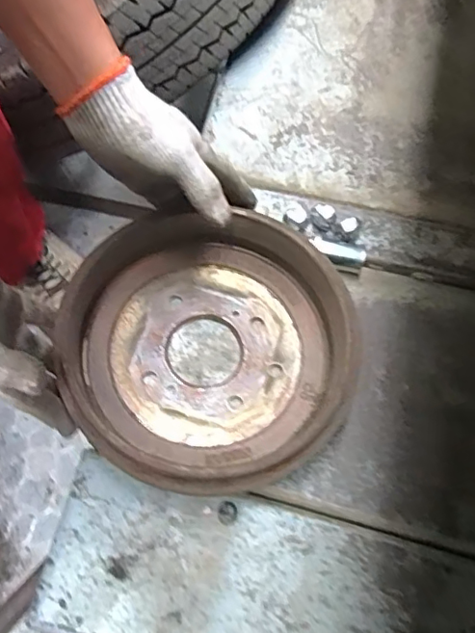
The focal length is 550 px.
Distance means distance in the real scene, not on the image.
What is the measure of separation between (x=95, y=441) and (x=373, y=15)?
62.7 centimetres

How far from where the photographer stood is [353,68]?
0.671 meters

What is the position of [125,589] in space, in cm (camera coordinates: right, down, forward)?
(-9.1, 21.8, 43.8)

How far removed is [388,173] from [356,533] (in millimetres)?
370

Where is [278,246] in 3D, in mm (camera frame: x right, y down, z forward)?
(36, -66, 518)

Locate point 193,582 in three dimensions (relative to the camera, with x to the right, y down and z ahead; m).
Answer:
(-0.038, 0.212, 0.444)

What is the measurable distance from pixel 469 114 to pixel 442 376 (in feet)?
1.031

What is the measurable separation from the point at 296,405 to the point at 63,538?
230 mm

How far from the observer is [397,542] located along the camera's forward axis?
0.468m

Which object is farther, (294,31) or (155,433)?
(294,31)

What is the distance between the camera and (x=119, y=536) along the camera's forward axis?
453 mm

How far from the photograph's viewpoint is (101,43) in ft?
1.259

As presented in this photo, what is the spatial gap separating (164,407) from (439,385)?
251 mm

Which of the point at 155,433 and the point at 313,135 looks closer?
the point at 155,433

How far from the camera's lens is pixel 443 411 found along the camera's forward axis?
0.517 metres

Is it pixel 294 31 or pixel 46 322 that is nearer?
pixel 46 322

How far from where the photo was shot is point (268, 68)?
66.4 centimetres

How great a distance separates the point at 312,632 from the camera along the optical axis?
43.8cm

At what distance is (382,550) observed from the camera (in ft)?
1.527

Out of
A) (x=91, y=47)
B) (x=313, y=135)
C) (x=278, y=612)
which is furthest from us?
(x=313, y=135)

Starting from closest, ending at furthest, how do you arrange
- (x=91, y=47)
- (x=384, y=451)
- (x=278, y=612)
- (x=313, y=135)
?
(x=91, y=47) → (x=278, y=612) → (x=384, y=451) → (x=313, y=135)

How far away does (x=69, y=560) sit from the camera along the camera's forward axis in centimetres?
44.2

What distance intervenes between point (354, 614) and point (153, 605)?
155mm
